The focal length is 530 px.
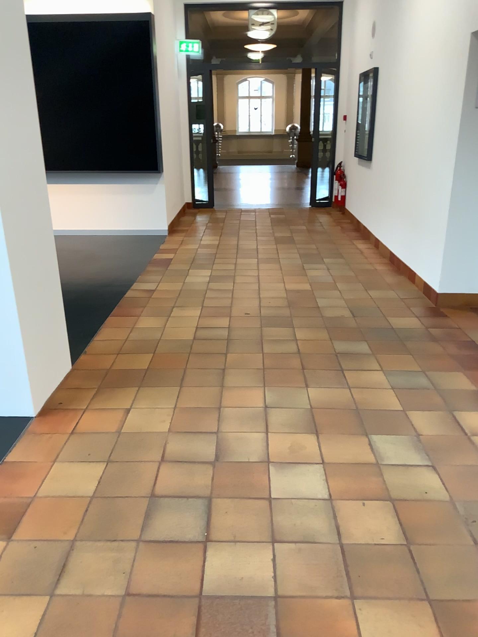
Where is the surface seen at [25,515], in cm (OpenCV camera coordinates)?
(-86, 82, 214)

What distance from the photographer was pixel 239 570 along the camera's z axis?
186 centimetres

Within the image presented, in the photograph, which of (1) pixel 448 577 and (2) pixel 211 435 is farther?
(2) pixel 211 435

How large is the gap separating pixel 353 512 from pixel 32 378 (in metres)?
1.77

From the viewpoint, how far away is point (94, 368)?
342 centimetres

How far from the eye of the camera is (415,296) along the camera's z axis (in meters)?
4.72

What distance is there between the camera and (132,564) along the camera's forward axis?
6.19ft

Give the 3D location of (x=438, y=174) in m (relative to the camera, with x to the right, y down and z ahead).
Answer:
(1.68, -1.15, 4.43)

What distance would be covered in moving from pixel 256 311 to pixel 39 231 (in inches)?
80.6

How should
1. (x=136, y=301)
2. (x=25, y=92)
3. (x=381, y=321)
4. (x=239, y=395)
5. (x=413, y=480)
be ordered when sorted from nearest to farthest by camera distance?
(x=413, y=480) < (x=25, y=92) < (x=239, y=395) < (x=381, y=321) < (x=136, y=301)

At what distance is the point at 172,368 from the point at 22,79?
1824 mm

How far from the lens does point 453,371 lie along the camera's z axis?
3371mm

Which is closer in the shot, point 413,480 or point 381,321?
point 413,480

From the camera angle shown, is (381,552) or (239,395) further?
(239,395)

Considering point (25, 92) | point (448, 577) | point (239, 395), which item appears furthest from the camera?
point (239, 395)

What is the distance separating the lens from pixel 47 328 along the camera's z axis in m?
3.01

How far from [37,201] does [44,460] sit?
131cm

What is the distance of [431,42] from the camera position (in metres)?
4.66

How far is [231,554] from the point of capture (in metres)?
1.93

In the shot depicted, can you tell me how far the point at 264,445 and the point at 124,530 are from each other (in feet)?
2.66

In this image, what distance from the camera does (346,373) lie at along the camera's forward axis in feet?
10.9

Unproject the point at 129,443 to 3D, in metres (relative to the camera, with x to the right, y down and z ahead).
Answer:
(-0.54, 0.65, 2.62)

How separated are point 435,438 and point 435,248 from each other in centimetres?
230
